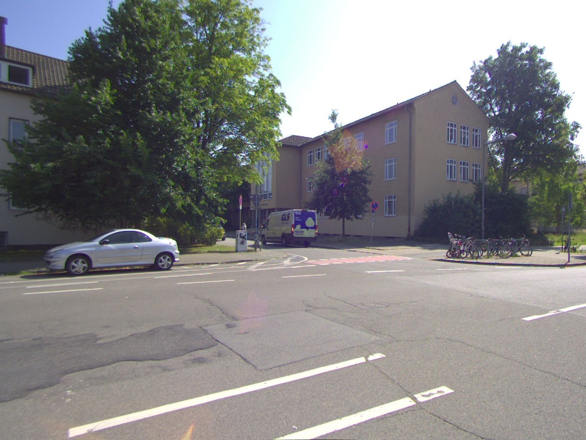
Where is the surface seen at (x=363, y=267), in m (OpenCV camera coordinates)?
(2.42, 1.54, 12.17)

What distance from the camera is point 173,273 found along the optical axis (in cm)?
1076

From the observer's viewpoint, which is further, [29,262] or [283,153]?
[283,153]

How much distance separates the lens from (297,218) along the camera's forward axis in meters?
24.6

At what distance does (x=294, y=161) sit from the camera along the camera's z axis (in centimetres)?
5299

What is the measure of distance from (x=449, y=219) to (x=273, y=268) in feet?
70.5

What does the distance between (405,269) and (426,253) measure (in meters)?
8.27

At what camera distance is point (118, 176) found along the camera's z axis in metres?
14.9

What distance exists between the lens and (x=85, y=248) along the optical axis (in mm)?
11108

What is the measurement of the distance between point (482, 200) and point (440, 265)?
66.7ft

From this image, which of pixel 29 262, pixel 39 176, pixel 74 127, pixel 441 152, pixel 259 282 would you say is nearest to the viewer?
pixel 259 282

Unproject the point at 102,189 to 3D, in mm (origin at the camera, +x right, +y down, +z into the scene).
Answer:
(-7391, -1164, 14583)

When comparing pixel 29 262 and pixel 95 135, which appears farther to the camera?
pixel 95 135

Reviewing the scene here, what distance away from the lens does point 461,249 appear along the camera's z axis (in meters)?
17.7

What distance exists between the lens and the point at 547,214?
59.7 metres

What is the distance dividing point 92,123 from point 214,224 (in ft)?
30.6

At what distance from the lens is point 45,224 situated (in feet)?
64.1

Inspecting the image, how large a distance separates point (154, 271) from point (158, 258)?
1207mm

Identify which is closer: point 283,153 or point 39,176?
point 39,176

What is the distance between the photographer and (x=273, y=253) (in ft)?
58.4

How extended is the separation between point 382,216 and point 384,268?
25809 mm

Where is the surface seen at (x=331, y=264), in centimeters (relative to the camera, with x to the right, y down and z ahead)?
(140, 156, 1300)

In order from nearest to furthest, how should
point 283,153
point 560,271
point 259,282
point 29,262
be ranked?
1. point 259,282
2. point 560,271
3. point 29,262
4. point 283,153
